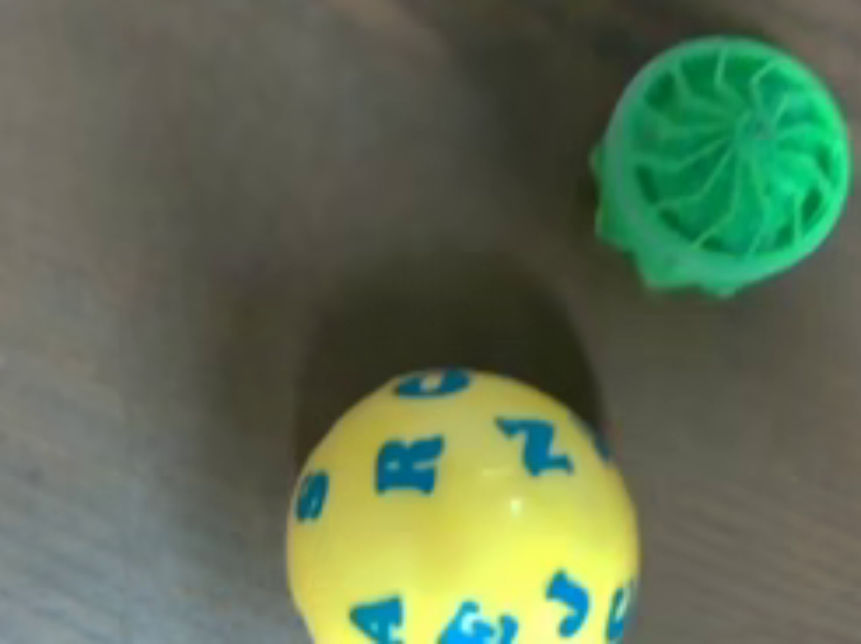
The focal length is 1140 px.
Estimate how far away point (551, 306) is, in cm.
25.6
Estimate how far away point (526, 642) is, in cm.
18.8
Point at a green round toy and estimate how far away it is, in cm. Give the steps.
Position in the image: (719, 159)
Edges: (593, 168), (848, 168)
Size in pixels = 848 - 593 = 255 px
Actual size ≈ 5.3 cm
Depth = focal length * actual size / size in pixels = 1140 * 5.3 / 255 = 23.7 cm
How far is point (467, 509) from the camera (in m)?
0.187
